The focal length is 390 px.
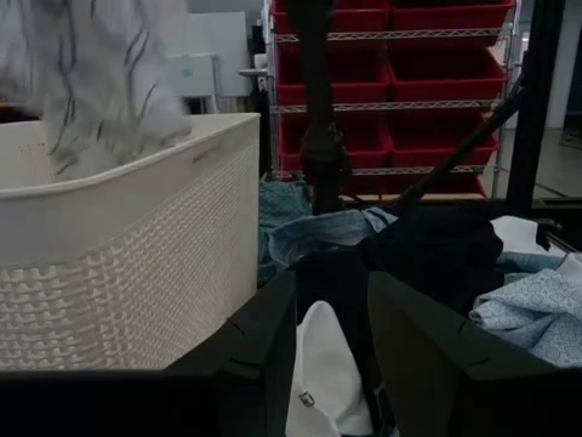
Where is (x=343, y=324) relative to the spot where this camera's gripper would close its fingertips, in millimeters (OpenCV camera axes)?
(27, 61, 190)

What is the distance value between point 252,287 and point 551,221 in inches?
23.98

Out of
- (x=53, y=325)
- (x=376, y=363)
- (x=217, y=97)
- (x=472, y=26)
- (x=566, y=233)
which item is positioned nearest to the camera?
(x=53, y=325)

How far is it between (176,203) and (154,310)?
2.13 inches

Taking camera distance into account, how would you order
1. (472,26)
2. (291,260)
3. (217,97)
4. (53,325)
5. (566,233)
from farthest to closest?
(217,97)
(472,26)
(566,233)
(291,260)
(53,325)

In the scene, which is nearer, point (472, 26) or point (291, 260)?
point (291, 260)

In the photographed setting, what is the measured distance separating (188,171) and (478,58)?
6.929ft

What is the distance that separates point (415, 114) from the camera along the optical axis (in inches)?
79.04

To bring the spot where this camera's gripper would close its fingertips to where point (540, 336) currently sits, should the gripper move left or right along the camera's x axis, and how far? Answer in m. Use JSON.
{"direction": "right", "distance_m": 0.142}

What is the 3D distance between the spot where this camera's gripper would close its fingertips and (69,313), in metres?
0.101

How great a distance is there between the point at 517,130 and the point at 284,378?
76.4 cm

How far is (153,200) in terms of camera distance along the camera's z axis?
0.177 meters

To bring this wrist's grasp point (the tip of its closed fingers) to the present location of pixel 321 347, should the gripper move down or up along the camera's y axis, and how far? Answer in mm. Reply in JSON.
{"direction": "down", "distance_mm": 67}

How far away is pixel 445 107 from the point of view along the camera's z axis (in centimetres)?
188.2

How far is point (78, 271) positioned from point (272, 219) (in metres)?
0.452

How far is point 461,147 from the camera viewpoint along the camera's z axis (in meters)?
0.714

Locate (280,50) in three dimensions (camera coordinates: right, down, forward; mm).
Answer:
(-54, -872, 2046)

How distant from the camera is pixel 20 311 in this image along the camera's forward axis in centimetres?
13.8

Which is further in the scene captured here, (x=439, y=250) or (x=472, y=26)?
(x=472, y=26)

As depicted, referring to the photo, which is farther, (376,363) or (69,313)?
(376,363)

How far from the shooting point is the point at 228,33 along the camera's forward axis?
18.698 ft

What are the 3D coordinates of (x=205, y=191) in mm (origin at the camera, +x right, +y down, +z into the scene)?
(-54, -17, 248)

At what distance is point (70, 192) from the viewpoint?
13.0 centimetres

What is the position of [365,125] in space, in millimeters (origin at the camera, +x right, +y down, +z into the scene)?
(387, -481, 2036)

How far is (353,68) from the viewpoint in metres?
2.030

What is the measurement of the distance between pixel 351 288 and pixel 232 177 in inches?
5.28

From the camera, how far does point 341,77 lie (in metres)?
2.045
